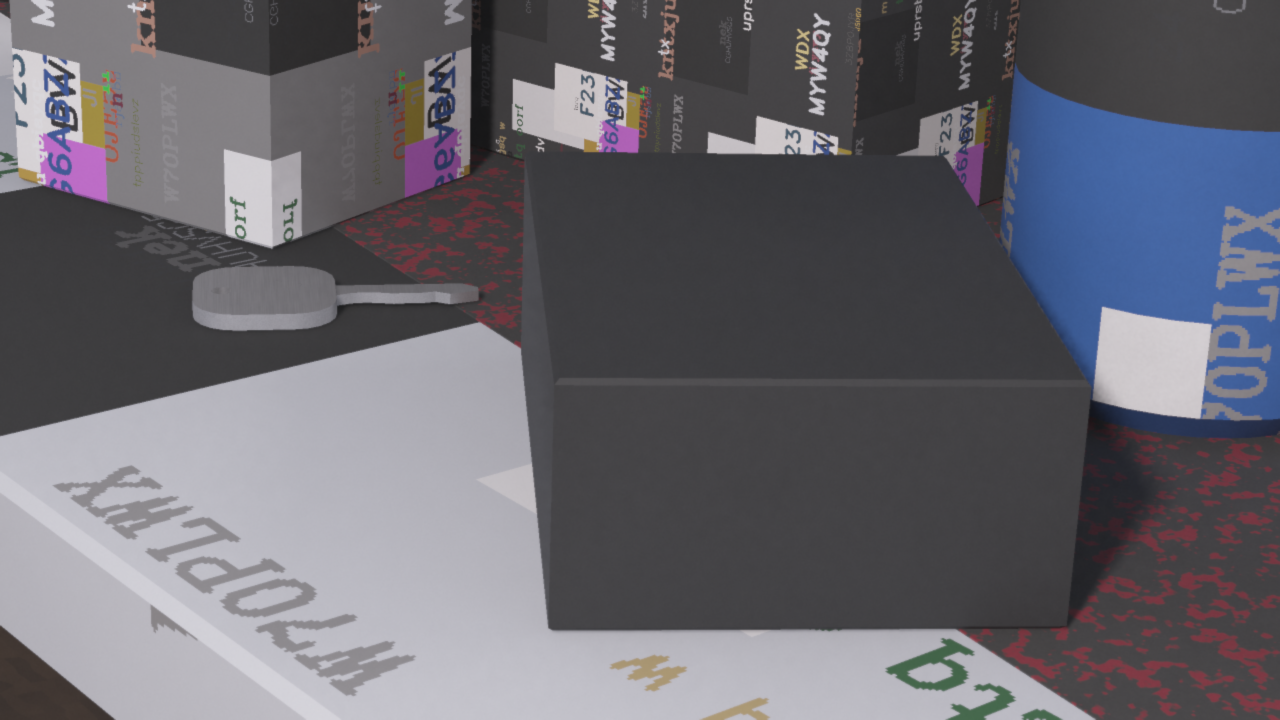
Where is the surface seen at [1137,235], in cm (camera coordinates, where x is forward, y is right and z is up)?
(45.5, 8.6, 2.1)

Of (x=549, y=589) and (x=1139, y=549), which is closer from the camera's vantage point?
(x=549, y=589)

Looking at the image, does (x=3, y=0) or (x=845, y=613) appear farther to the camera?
(x=3, y=0)

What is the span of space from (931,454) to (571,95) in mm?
231

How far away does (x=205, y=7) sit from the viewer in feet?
1.77

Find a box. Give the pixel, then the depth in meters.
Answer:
(790, 398), 0.380 meters

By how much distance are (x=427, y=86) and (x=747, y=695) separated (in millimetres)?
238

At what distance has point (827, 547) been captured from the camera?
15.32 inches

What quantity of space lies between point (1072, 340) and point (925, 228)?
0.04m

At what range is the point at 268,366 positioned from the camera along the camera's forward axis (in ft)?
1.60

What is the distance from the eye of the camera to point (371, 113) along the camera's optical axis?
565 mm

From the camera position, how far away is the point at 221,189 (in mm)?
551

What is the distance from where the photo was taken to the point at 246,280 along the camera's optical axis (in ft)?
1.71

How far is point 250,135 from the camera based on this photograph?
1.778 ft

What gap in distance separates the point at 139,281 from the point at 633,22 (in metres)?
0.12

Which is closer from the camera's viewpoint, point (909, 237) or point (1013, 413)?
point (1013, 413)

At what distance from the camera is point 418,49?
22.56 inches

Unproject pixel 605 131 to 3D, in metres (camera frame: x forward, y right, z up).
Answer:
(0.592, -0.008, 0.051)
